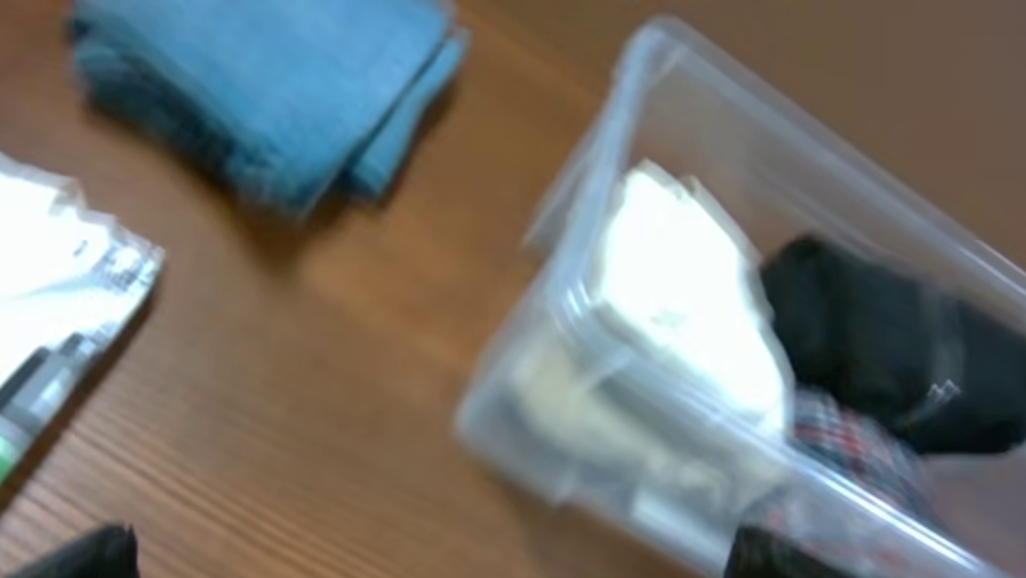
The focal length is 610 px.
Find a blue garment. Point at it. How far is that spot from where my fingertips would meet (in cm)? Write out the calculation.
Where the fingertips would meet: pixel (431, 554), depth: about 9.5 cm
Blue garment: pixel (282, 87), depth: about 34.0 cm
Ahead = object depth - fingertip depth = 34.0 - 9.5 = 24.5 cm
Right of the fingertips: about -8.6 cm
Down from the fingertips: about -17.5 cm
Total distance = sqrt(ahead^2 + right^2 + down^2) = sqrt(24.5^2 + (-8.6)^2 + (-17.5)^2) = 31.3 cm
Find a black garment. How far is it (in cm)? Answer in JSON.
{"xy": [920, 363], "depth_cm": 35.9}
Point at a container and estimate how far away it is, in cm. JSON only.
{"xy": [694, 115], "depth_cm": 39.1}
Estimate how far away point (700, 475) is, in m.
0.26
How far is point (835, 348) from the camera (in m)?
0.35
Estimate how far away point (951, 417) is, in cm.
35.4
